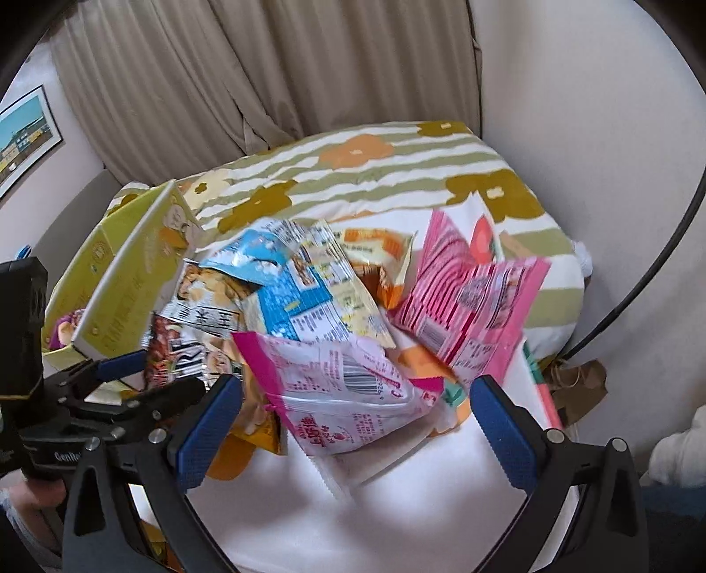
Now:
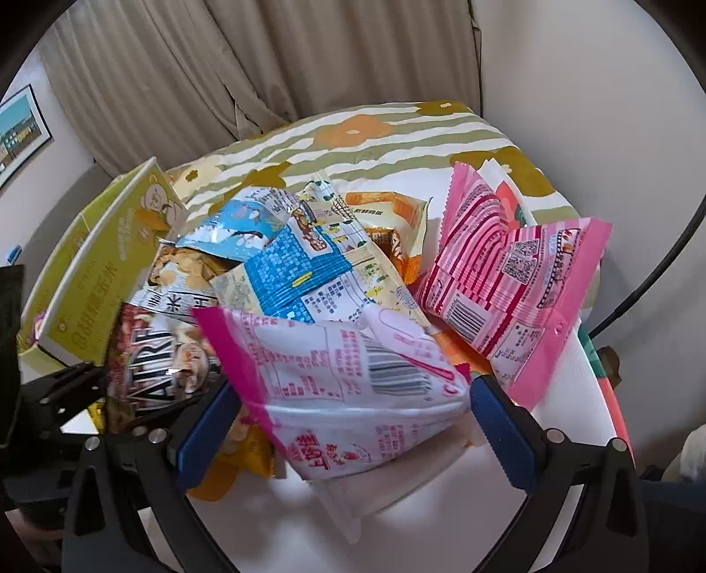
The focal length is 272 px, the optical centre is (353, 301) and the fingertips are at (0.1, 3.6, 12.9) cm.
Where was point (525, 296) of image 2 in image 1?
[475, 320]
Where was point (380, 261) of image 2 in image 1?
[359, 293]
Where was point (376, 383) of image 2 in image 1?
[348, 384]
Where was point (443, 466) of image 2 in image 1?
[413, 450]
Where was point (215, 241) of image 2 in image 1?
[236, 265]
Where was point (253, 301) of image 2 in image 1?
[261, 318]
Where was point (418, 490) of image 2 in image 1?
[395, 467]
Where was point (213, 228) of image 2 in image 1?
[234, 253]
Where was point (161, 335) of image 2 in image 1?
[193, 345]
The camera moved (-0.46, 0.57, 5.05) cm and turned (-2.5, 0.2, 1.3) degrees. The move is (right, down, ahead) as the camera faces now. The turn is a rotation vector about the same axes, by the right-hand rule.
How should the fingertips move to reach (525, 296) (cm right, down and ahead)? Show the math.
In image 1: (475, 320)
Lens distortion: too large to triangulate
Estimated depth ≈ 11.2 cm
Right of the camera ≈ 8.2 cm
Down from the camera ≈ -0.2 cm
Offset = (right, down, depth) - fingertips = (8.2, -0.2, 11.2) - (0.1, 3.6, 12.9) = (8.1, -3.8, -1.7) cm
Between the fingers? no
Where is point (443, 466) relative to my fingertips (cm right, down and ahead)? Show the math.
In image 1: (413, 450)
Lens distortion: too large to triangulate
Estimated depth ≈ 12.9 cm
Right of the camera ≈ 5.2 cm
Down from the camera ≈ 9.5 cm
Offset = (right, down, depth) - fingertips = (5.2, 9.5, 12.9) - (0.1, 3.6, 12.9) = (5.1, 5.9, 0.0) cm
Between the fingers? no
